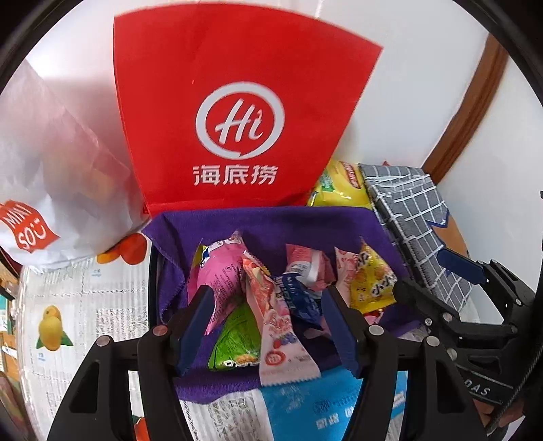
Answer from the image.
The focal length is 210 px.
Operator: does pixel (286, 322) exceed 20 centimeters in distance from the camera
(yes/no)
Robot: No
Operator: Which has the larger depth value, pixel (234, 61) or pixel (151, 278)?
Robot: Pixel (151, 278)
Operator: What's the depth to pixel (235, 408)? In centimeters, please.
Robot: 16.0 centimeters
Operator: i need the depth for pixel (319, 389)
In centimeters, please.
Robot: 13.9 centimeters
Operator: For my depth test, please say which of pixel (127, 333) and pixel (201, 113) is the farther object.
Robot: Pixel (127, 333)
